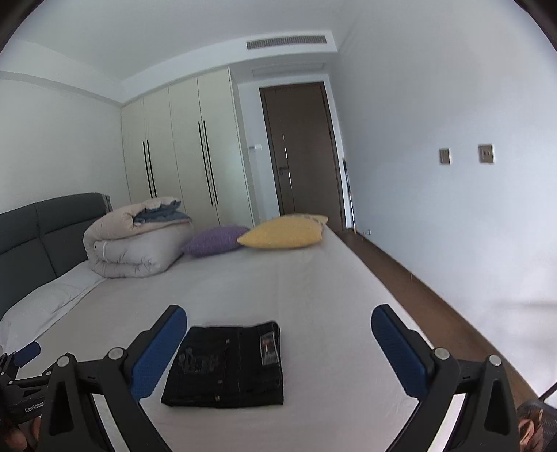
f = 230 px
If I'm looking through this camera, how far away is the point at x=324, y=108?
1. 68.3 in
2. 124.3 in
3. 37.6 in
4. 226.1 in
2.
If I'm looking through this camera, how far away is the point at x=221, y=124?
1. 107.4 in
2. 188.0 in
1.
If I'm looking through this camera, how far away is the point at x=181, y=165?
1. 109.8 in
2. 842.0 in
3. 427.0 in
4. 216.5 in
1.
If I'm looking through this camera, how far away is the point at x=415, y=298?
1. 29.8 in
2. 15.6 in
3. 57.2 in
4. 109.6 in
3.
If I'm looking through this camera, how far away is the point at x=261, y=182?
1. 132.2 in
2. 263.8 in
1.
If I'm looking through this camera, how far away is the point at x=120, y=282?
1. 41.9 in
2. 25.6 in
1.
